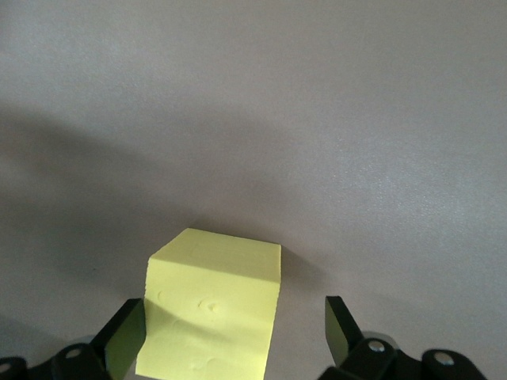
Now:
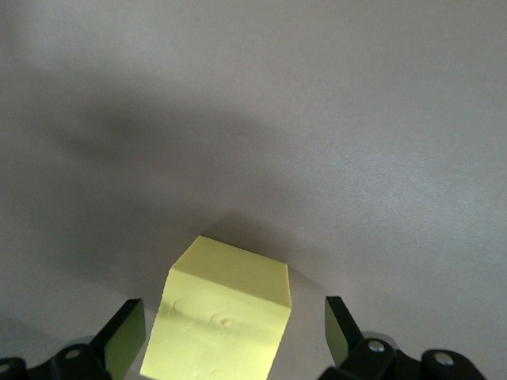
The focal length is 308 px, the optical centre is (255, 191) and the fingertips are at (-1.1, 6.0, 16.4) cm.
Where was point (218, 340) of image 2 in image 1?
[209, 328]
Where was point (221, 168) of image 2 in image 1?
[214, 164]
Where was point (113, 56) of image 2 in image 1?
[102, 58]
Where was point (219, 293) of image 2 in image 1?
[202, 277]
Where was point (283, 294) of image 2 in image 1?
[273, 271]
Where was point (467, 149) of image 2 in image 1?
[466, 130]
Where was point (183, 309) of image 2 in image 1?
[169, 299]
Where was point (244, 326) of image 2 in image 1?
[233, 310]
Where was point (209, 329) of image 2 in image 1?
[198, 317]
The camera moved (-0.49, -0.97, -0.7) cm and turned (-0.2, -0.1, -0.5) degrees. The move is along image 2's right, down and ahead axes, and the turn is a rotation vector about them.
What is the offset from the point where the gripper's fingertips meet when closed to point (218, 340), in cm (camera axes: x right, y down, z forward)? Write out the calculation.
In image 1: (209, 328)
Lens distortion: small
Without the rotation = (209, 328) rotated by (0.2, 0.1, 0.5) degrees = (208, 326)
Disparity in y = 326 - 340 = -14 px
Pixels from centre = 326 - 191 = 135 px
Depth = (focal length * move down - pixels from centre * move ahead) / disparity = (308 * (-0.97) - 135 * (-0.7)) / (-14) = (-298.76 - (-94.5)) / (-14) = -204.26 / (-14) = 14.6 cm
Right of the camera = (x - centre x) * depth / focal length = (218 - 255) * 14.6 / 308 = -1.8 cm
Down from the camera = (y - centre y) * depth / focal length = (340 - 191) * 14.6 / 308 = 7.1 cm
Offset = (right, down, depth) - fingertips = (-1.8, 7.1, 14.6) - (-1.1, 6.0, 16.4) = (-0.7, 1.1, -1.8) cm
Would the fingertips close on that exact spot? yes
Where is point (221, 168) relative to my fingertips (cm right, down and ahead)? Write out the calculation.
In image 1: (214, 164)
Lens distortion: small
Without the rotation = (214, 164) rotated by (0.2, 0.1, 0.5) degrees = (215, 163)
Disparity in x = 215 - 221 = -6 px, too small to triangulate
Depth: about 19.9 cm
Right of the camera = (x - centre x) * depth / focal length = (221 - 255) * 19.9 / 308 = -2.2 cm
Down from the camera = (y - centre y) * depth / focal length = (168 - 191) * 19.9 / 308 = -1.5 cm
Offset = (right, down, depth) - fingertips = (-2.2, -1.5, 19.9) - (-1.1, 6.0, 16.4) = (-1.1, -7.5, 3.5) cm
Would the fingertips close on that exact spot? no
